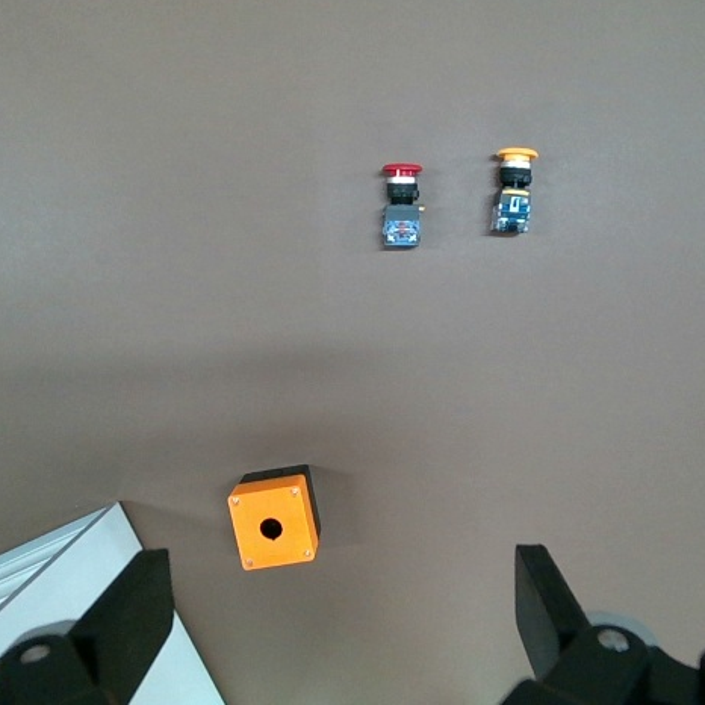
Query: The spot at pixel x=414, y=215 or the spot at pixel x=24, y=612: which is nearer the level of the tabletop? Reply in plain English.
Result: The one that's lower is the spot at pixel x=414, y=215.
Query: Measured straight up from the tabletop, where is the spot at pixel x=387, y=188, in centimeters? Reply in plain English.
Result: The spot at pixel x=387, y=188 is 1.8 cm above the tabletop.
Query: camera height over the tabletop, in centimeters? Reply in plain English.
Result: The lens's height over the tabletop is 59.3 cm.
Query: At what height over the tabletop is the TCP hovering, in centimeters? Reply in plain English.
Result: To bring its tips level with the tabletop, the hand must descend 43.9 cm.
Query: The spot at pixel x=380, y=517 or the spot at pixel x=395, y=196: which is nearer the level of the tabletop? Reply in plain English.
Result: Of the spot at pixel x=380, y=517 and the spot at pixel x=395, y=196, the spot at pixel x=380, y=517 is lower.
